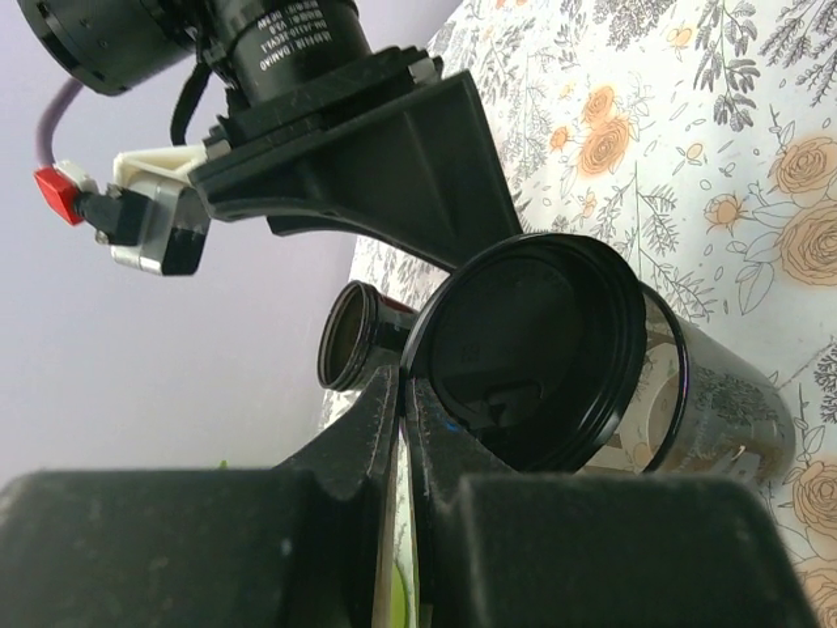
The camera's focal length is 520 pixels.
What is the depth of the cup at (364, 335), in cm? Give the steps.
True size ≈ 7.8 cm
Edge pixels: (343, 390), (380, 294)
Size in pixels = √((380 − 343)² + (390 − 294)²) = 103 px
Depth = focal length × true size ÷ size in pixels = 520 × 7.8 ÷ 103 = 39.4 cm
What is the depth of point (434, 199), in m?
0.18
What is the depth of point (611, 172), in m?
0.34
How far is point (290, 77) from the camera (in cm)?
19.4
